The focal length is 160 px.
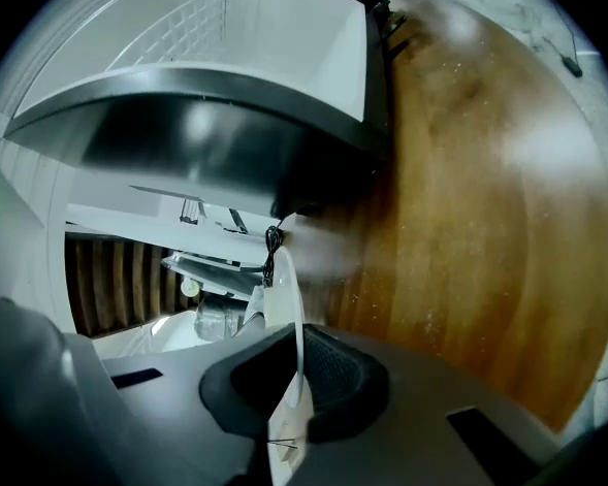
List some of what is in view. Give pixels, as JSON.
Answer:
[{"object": "plate", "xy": [288, 289]}]

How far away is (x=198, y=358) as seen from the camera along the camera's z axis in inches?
1.91

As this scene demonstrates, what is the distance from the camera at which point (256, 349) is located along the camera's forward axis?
0.066m

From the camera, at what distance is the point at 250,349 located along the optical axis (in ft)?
0.211

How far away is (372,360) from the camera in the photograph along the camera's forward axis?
0.056m

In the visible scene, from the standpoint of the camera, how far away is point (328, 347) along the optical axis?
74 millimetres

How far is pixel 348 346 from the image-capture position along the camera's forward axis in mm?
70
